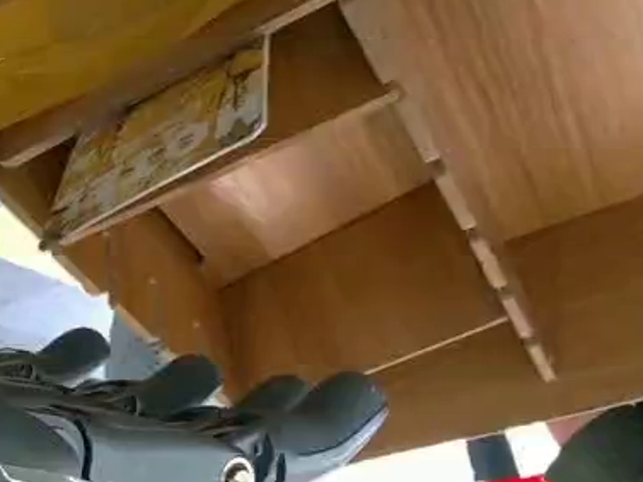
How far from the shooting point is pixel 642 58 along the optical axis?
0.711 feet

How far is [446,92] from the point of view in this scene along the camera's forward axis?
220 mm

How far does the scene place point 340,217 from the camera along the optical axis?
255mm

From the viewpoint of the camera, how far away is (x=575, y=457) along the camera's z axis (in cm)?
87.5

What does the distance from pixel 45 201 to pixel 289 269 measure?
0.101 metres

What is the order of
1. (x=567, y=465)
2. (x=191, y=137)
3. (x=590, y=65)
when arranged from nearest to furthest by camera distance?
(x=191, y=137) < (x=590, y=65) < (x=567, y=465)

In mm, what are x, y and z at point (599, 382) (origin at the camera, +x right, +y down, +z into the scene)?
(81, 42, 241)

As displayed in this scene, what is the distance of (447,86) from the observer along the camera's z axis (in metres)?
0.218

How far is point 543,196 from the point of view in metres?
0.251

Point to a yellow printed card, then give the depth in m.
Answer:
(162, 138), 0.142 m

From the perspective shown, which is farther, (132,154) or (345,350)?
(345,350)

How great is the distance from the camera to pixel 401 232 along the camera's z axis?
24.6 cm

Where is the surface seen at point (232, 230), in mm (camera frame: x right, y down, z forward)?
(-32, -4, 258)

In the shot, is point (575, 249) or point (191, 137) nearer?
point (191, 137)

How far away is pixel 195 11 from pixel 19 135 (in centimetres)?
5.4

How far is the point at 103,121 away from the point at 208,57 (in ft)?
0.102

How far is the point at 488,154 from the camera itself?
0.778ft

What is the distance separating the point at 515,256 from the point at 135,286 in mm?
126
